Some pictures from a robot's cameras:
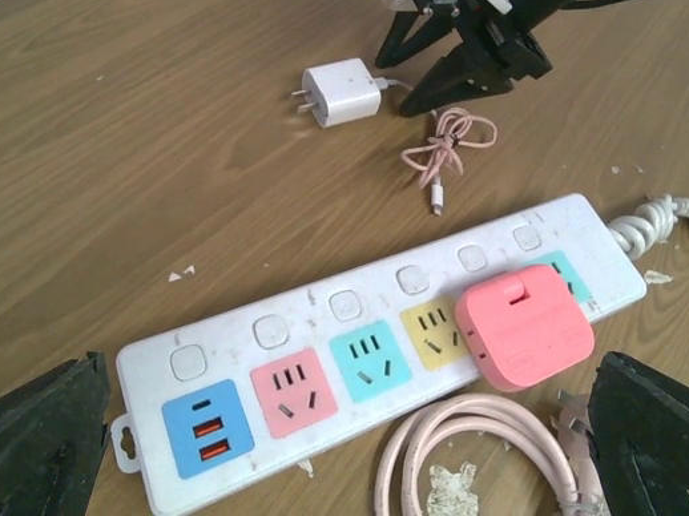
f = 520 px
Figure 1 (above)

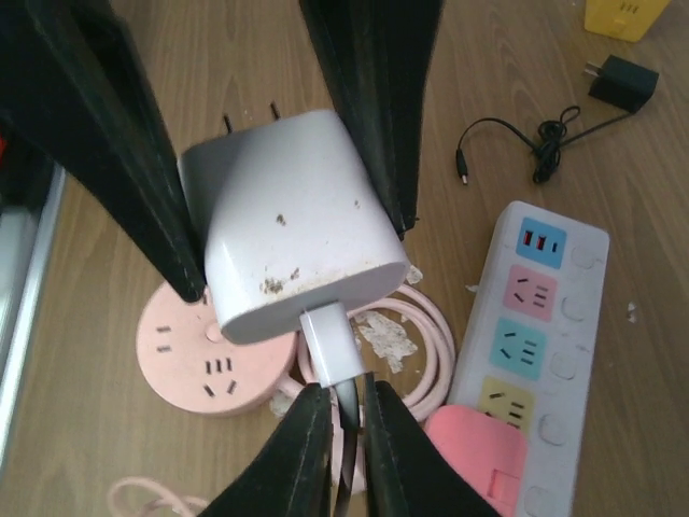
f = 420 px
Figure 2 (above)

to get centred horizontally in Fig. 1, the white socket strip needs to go right.
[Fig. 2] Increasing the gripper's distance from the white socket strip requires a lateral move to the left.
